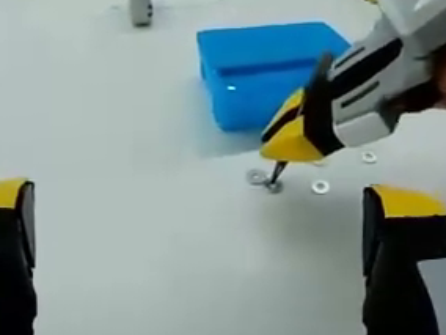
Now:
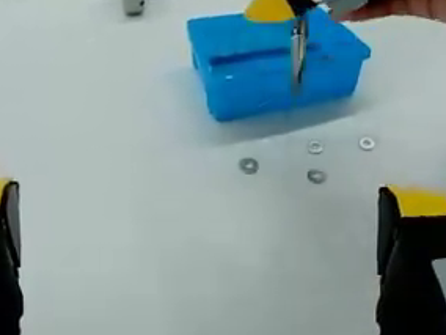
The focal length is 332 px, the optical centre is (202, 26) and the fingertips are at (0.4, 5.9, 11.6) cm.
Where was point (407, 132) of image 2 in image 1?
[408, 147]
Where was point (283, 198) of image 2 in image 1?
[287, 208]
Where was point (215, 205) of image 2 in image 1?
[221, 213]
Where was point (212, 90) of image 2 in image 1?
[219, 101]
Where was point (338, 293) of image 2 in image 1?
[338, 301]
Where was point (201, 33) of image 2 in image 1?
[211, 45]
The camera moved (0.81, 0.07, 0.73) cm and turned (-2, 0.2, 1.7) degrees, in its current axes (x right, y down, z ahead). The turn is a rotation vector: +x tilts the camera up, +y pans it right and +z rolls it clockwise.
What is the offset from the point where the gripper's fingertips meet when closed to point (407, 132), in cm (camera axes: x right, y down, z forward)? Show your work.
Match in image 1: (408, 147)
Lens distortion: too large to triangulate
Depth by eye ≈ 26.4 cm
Right of the camera ≈ 19.7 cm
Down from the camera ≈ 10.3 cm
From the fingertips = (right, down, depth) - fingertips = (19.7, 10.3, 26.4) - (0.4, 5.9, 11.6) = (19.3, 4.4, 14.8) cm
If I closed now, would that point be between the fingertips? no
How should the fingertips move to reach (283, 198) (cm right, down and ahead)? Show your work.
Match in image 1: (287, 208)
Lens distortion: too large to triangulate
Depth by eye ≈ 22.0 cm
Right of the camera ≈ 6.1 cm
Down from the camera ≈ 12.9 cm
From the fingertips = (right, down, depth) - fingertips = (6.1, 12.9, 22.0) - (0.4, 5.9, 11.6) = (5.7, 7.0, 10.4) cm
If I closed now, would that point be between the fingertips? no
